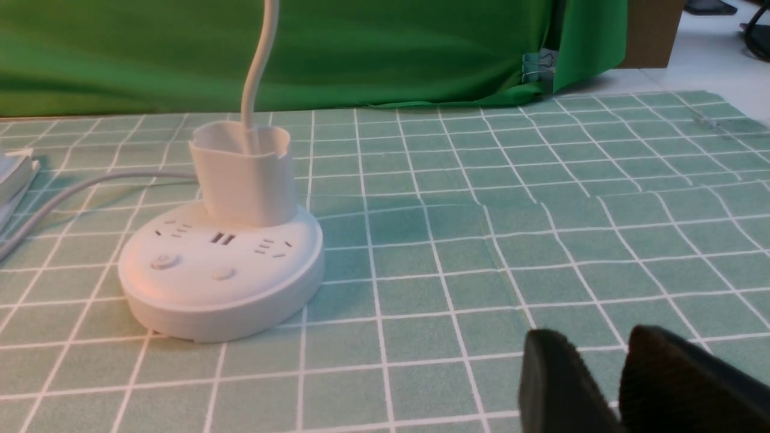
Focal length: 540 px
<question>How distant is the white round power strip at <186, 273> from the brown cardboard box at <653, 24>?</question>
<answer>Approx. 64.3 centimeters</answer>
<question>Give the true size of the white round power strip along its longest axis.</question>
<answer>Approx. 13.0 centimeters</answer>
